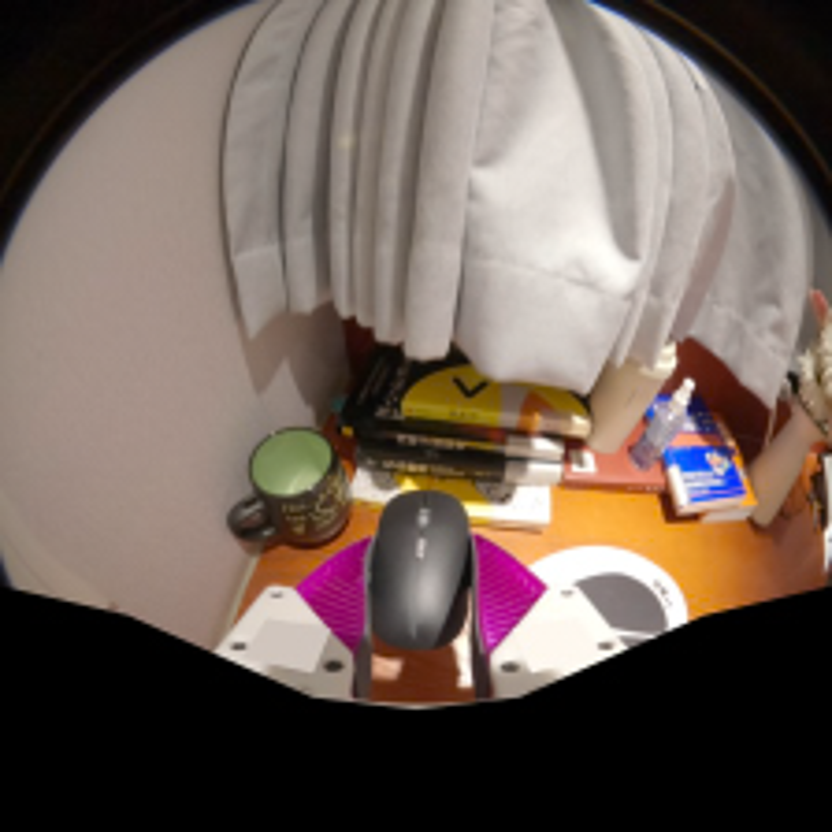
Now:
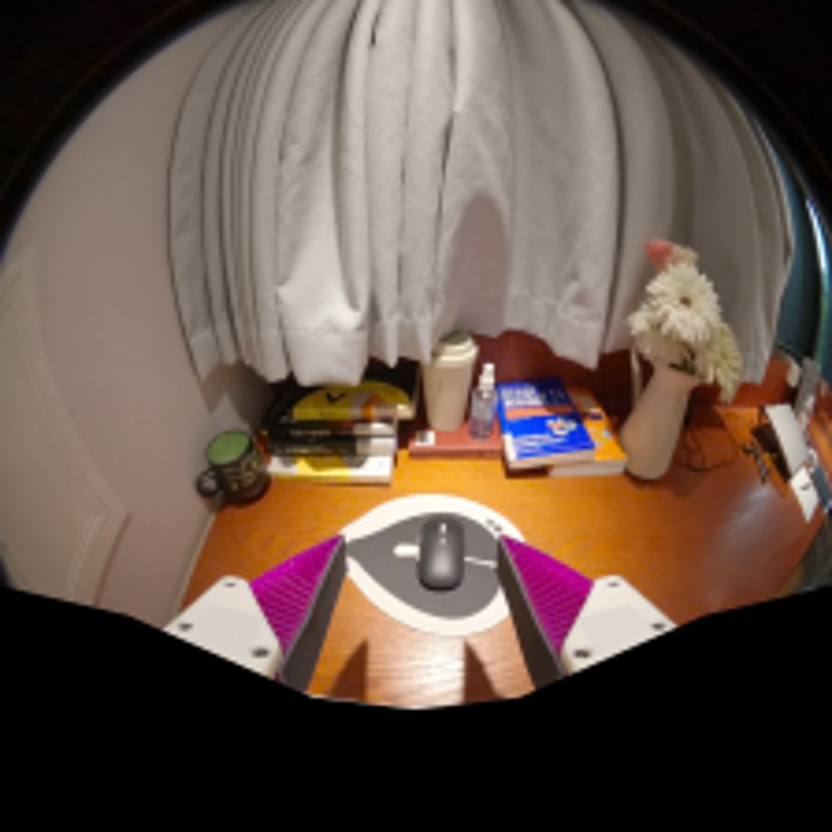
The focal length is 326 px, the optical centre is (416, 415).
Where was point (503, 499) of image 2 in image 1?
[665, 552]
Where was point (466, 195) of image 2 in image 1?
[726, 168]
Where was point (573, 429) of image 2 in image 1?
[728, 467]
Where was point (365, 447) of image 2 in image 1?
[519, 474]
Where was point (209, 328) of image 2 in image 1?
[276, 243]
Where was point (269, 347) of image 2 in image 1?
[433, 285]
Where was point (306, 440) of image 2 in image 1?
[421, 452]
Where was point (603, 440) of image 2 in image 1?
[741, 481]
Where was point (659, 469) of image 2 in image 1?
[769, 516]
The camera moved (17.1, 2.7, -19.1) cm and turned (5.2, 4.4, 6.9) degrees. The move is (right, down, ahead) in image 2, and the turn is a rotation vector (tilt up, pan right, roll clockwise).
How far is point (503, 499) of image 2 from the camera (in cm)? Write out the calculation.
Same point in image 1: (665, 552)
Lens distortion: too large to triangulate
Estimated depth ≈ 47.8 cm
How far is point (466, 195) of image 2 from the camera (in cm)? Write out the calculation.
Same point in image 1: (726, 168)
Lens distortion: too large to triangulate
Estimated depth ≈ 31.4 cm
